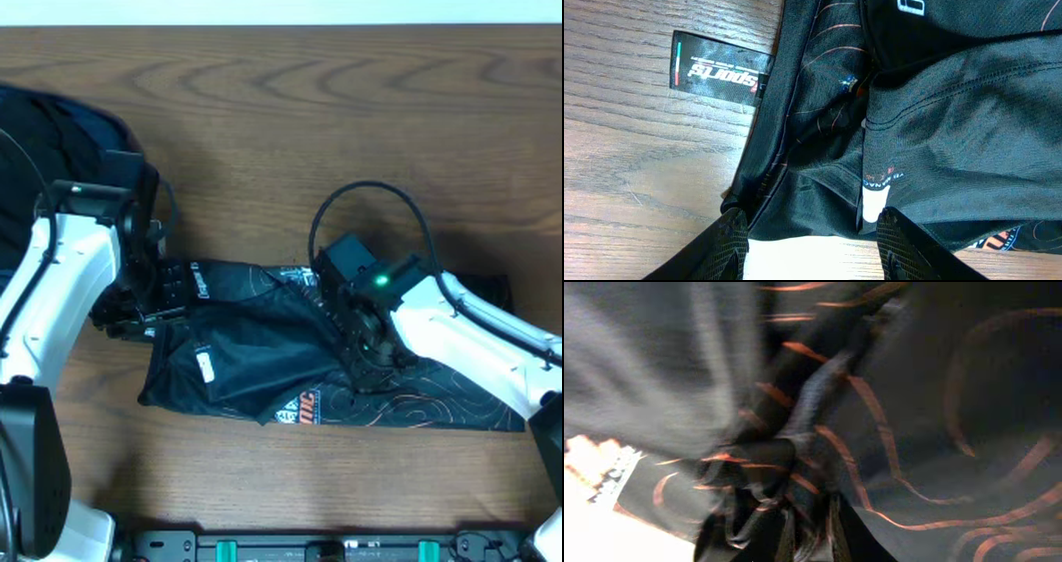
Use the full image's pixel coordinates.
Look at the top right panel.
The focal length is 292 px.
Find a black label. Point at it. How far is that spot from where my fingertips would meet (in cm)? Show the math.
Where the fingertips would meet: pixel (810, 222), depth ~ 9.5 cm
Black label: pixel (718, 69), depth ~ 14.3 cm
Forward = object depth - fingertip depth = 14.3 - 9.5 = 4.8 cm
Right of the fingertips ~ -4.6 cm
Down from the fingertips ~ -5.8 cm
Distance = sqrt(forward**2 + right**2 + down**2) = sqrt(4.8**2 + (-4.6)**2 + (-5.8)**2) = 8.8 cm
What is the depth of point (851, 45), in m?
0.139
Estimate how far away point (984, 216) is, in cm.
19.3
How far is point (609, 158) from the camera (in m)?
0.166
